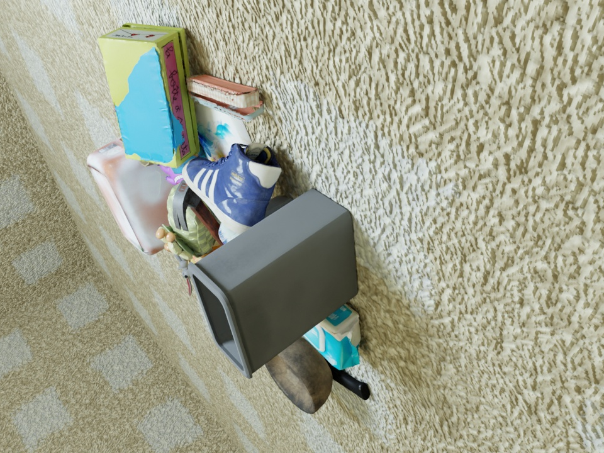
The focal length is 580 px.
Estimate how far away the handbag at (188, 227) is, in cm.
118.5
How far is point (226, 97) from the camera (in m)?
0.847
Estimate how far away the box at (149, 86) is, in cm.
96.4
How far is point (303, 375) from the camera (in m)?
1.117
